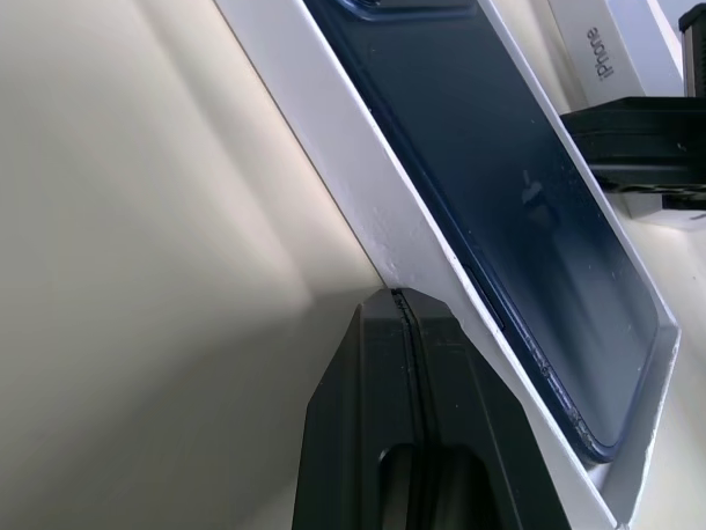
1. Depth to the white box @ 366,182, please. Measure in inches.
3.8
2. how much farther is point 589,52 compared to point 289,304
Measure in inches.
6.7
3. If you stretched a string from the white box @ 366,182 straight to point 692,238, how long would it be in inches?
11.6
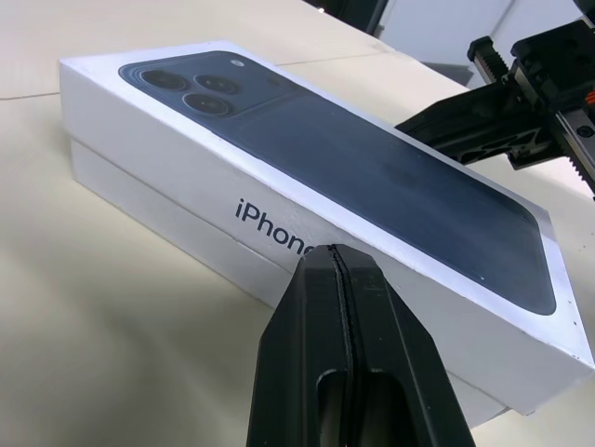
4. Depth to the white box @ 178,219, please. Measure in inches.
5.1
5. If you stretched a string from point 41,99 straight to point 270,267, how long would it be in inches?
6.4
